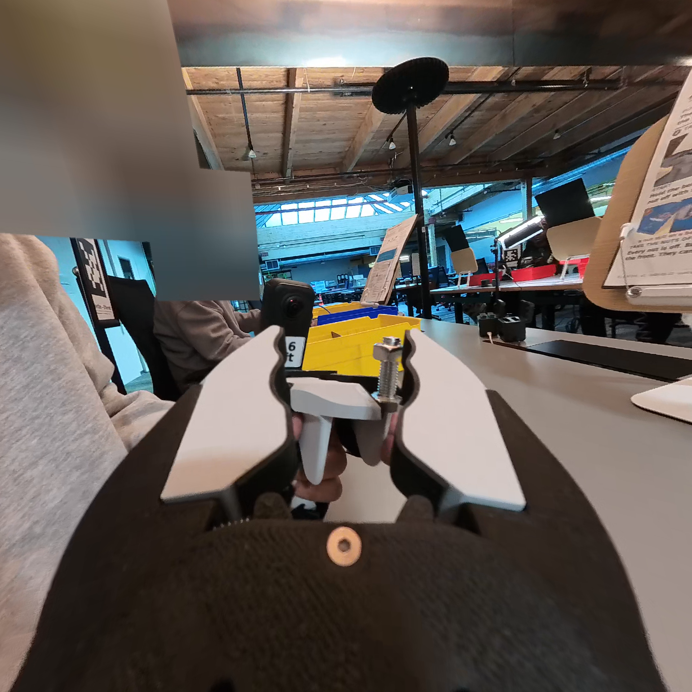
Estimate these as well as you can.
Operator: Tell me how far into the scene the point at <196, 76> sits, measured from the camera. Give it in mm. Leave out the unit.
Robot: 3162
Operator: camera to the bolt at <389, 371> distance pls
Give it in mm. Leave out the unit.
Robot: 140
Operator: Estimate depth: the point at <299, 402>. Give it in mm. Leave out the unit.
Robot: 159
Operator: For this image, determine the depth of the point at <621, 497>. Give it in mm. Leave out the unit.
Robot: 231
